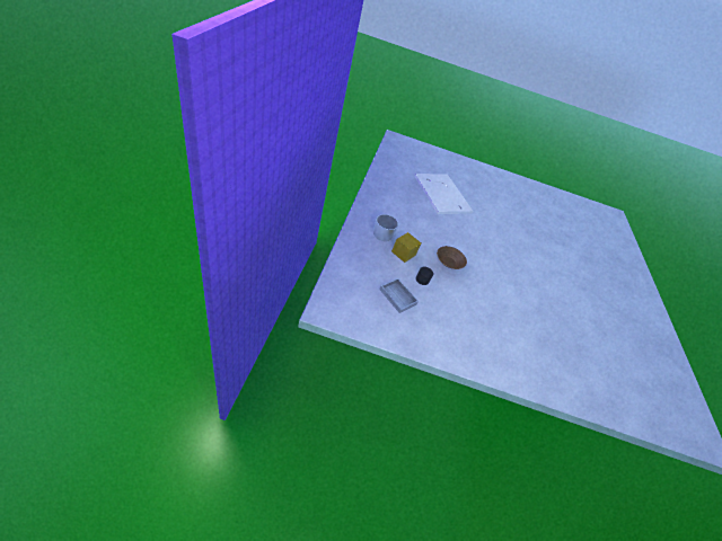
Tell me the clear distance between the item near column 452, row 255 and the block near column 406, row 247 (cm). 5.3
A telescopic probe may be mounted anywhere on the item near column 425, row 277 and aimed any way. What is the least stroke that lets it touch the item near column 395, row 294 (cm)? 5.2
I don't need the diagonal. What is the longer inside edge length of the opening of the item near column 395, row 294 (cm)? 7.5
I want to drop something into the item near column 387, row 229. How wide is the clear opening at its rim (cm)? 6.0
